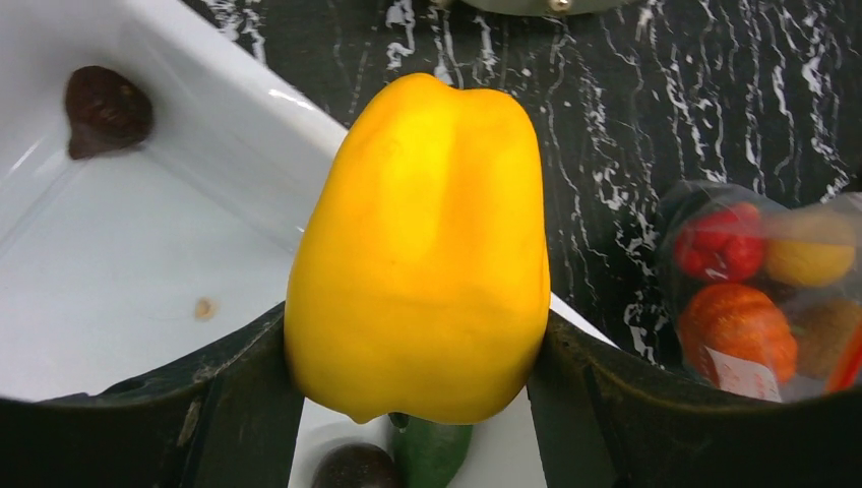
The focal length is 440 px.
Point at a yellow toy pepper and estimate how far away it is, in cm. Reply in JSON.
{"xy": [422, 244], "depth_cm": 9.9}
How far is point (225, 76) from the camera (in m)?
0.188
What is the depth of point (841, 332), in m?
0.283
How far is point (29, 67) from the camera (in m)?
0.245
